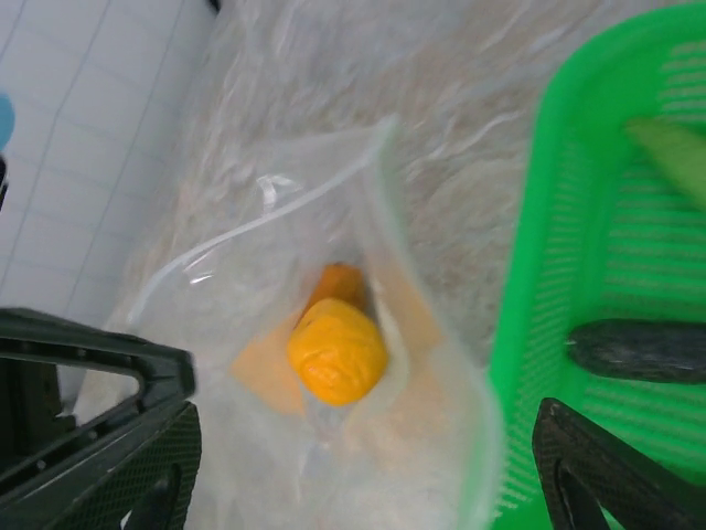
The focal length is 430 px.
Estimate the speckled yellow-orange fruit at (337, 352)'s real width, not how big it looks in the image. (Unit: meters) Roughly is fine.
About 0.08 m across.
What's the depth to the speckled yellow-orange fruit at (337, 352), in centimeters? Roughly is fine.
Maybe 32 cm.
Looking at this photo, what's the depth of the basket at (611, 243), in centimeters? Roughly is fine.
Close to 32 cm.
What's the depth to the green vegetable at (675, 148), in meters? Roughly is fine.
Its depth is about 0.28 m.
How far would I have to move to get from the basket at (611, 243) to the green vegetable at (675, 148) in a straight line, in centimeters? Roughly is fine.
7 cm or so.
